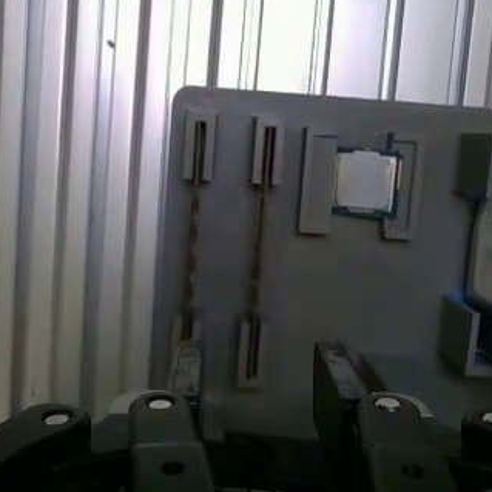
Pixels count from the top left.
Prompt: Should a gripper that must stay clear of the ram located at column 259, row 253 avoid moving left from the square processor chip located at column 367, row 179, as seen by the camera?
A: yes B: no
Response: A

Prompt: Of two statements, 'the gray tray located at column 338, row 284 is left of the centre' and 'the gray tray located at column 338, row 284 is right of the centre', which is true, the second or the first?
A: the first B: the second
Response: B

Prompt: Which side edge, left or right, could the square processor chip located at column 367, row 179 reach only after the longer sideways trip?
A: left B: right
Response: A

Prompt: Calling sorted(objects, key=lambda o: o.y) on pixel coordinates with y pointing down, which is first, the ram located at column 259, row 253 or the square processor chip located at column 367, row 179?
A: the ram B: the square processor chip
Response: B

